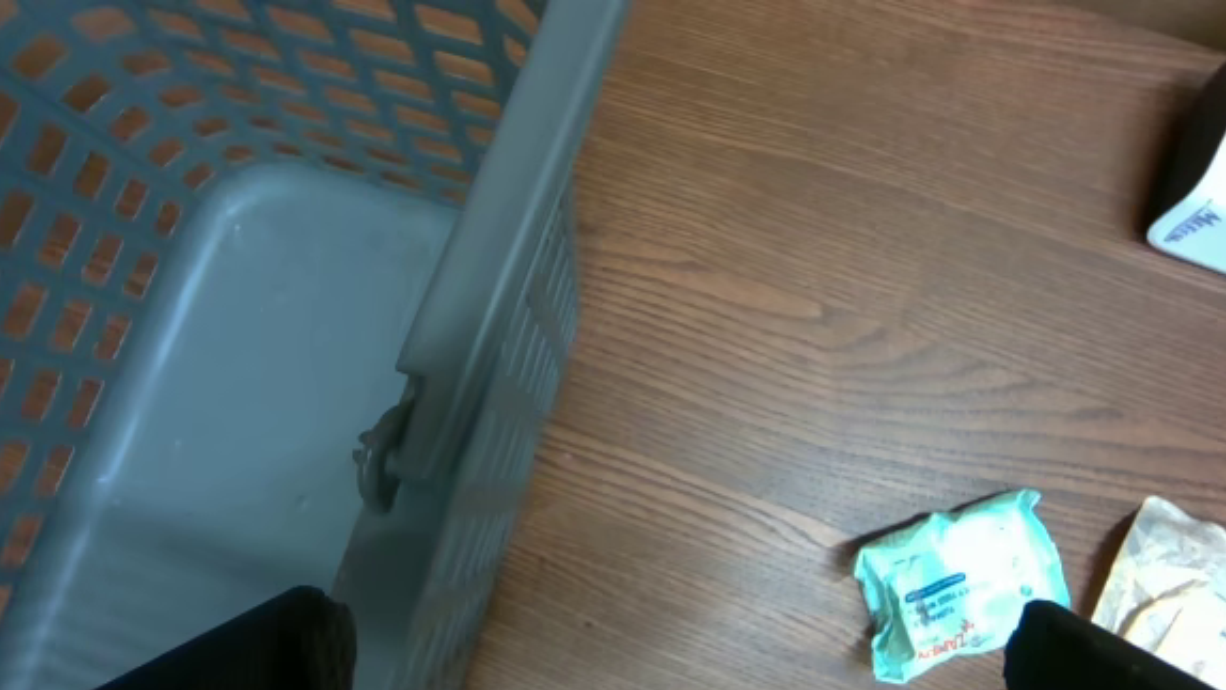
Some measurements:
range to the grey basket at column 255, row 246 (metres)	0.398
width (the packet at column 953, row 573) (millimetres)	74
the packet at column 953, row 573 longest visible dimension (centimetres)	10.6
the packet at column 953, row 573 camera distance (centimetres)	36.6
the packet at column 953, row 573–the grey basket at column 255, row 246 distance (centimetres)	43.1
